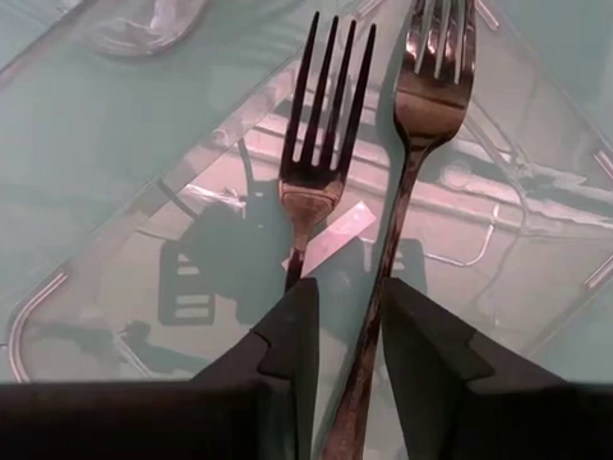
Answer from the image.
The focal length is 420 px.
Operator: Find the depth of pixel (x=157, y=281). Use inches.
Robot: 6.2 inches
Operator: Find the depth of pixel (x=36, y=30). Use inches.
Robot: 6.0 inches
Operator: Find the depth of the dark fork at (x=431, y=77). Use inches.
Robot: 5.6 inches
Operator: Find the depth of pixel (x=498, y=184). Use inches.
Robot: 6.2 inches
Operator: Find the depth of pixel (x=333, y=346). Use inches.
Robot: 6.0 inches
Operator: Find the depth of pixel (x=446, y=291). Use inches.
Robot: 6.2 inches
